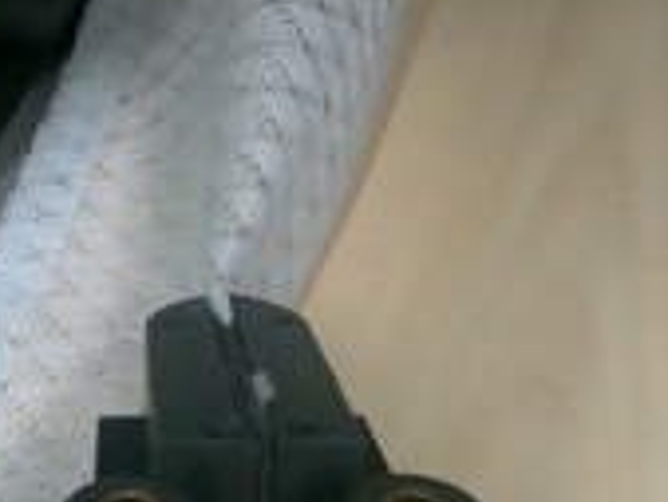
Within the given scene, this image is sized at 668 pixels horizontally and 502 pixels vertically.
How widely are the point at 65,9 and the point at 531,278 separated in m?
0.08

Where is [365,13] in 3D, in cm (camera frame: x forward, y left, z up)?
(11.8, -0.3, 3.1)

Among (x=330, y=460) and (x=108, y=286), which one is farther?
(x=108, y=286)

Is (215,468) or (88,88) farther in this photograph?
(88,88)

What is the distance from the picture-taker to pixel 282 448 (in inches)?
2.92

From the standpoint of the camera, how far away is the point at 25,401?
3.70 inches

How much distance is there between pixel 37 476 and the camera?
0.297ft

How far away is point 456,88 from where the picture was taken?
14.4cm

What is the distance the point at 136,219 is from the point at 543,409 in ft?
0.20

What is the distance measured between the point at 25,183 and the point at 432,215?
0.195 ft

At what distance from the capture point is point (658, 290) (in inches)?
5.24

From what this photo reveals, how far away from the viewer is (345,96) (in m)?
0.11

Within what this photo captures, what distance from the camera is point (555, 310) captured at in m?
0.13

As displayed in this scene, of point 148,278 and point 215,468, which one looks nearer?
point 215,468

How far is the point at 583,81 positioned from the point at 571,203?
0.02 metres

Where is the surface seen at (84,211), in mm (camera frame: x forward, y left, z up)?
(109, 32, 5)

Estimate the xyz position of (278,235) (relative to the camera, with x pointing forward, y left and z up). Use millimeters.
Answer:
(102, 7, 2)

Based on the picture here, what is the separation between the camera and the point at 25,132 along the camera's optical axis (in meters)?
0.12

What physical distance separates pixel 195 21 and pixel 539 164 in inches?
2.25

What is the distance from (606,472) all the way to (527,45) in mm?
69

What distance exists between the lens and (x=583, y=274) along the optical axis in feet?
0.43
